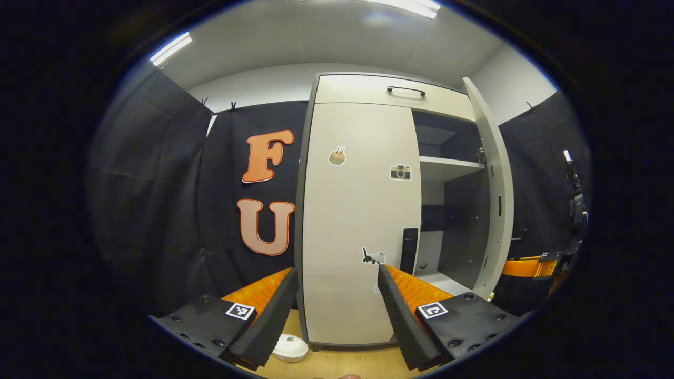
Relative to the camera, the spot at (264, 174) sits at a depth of 824 mm.
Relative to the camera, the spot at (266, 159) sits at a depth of 838 mm.
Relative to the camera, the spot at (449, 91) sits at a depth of 384 mm.
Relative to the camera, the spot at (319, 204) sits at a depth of 359 mm.
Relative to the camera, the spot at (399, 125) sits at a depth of 371 mm.
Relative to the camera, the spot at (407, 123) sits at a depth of 370 mm.
